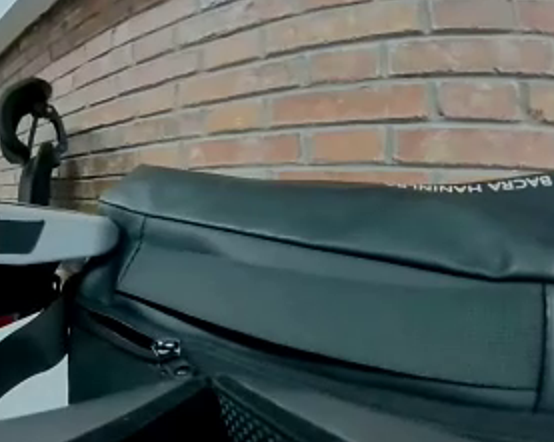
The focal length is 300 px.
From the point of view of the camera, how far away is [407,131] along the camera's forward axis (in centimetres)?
39.9

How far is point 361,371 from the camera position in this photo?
11.2cm

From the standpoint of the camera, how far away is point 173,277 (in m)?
0.145

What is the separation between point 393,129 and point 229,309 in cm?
36.9

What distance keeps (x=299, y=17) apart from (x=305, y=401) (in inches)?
19.57

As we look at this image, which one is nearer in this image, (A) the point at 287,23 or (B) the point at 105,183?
(A) the point at 287,23

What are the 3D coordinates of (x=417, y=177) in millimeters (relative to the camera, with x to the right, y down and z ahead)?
(192, -60, 406)

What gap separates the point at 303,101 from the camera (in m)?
0.444

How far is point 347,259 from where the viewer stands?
0.424ft

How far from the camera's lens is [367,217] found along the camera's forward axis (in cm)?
12.5

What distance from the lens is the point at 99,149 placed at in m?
0.636

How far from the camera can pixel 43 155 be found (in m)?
0.391

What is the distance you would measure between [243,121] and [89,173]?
1.505 ft

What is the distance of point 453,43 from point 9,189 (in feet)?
4.567

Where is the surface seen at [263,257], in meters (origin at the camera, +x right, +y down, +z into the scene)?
(-0.006, 0.017, 0.138)

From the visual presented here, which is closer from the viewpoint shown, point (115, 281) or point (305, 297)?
point (305, 297)

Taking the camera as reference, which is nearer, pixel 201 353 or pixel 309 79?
pixel 201 353

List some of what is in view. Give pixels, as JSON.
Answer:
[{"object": "zipper slider", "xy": [167, 357]}]
